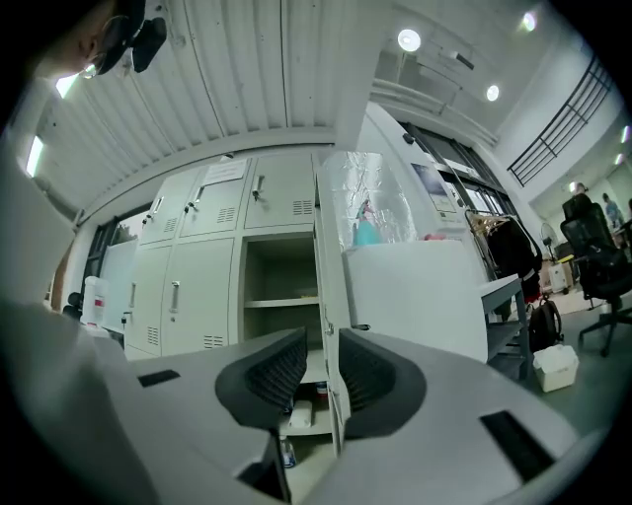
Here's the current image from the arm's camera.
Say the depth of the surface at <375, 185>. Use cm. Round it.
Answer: approx. 73 centimetres
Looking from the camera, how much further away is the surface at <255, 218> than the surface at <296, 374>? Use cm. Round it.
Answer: approx. 43 centimetres
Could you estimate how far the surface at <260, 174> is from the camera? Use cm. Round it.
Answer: approx. 61 centimetres
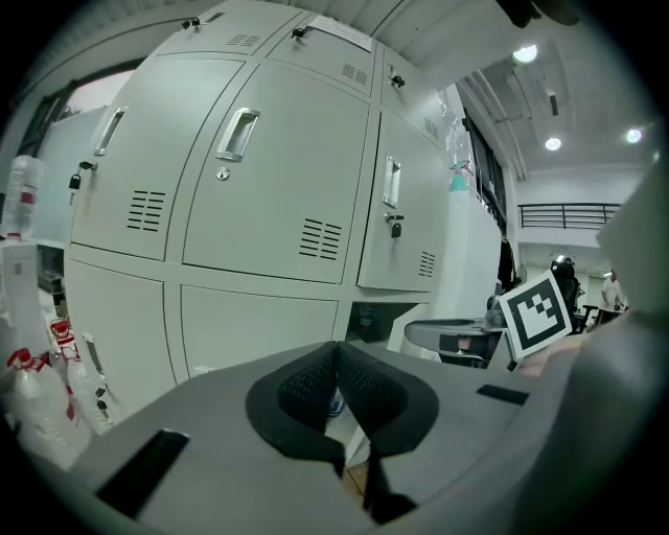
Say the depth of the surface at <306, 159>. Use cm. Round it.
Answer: approx. 24 centimetres
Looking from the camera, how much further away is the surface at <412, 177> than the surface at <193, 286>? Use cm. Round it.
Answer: approx. 14 centimetres
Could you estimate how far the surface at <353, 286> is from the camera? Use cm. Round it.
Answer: approx. 30 centimetres
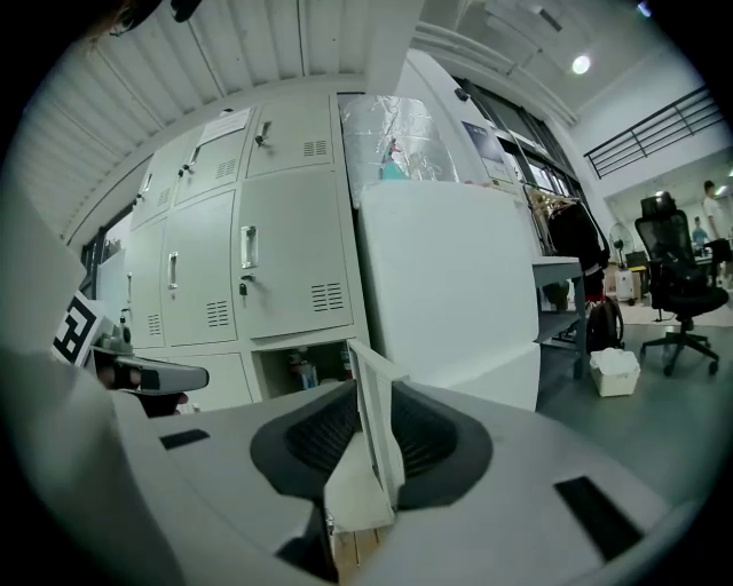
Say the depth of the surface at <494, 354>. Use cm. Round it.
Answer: approx. 40 centimetres
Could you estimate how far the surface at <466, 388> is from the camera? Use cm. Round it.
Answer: approx. 37 centimetres
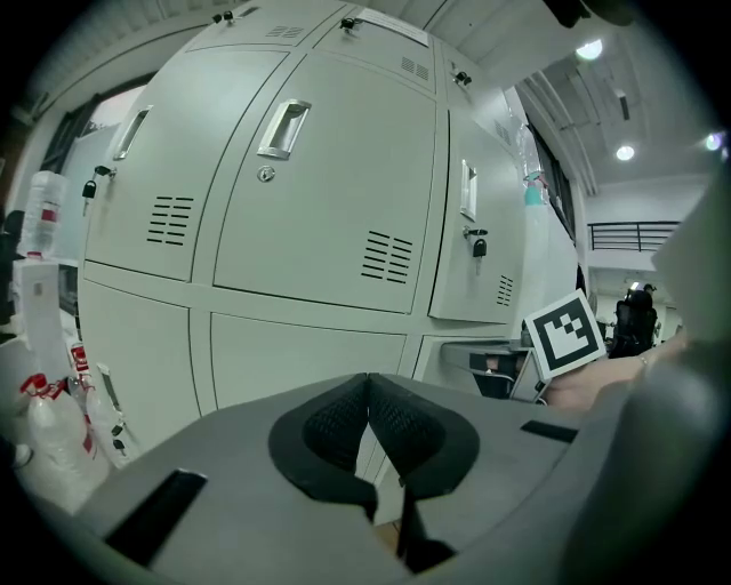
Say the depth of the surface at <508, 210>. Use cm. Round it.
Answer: approx. 30 centimetres
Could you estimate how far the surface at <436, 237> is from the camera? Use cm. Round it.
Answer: approx. 25 centimetres
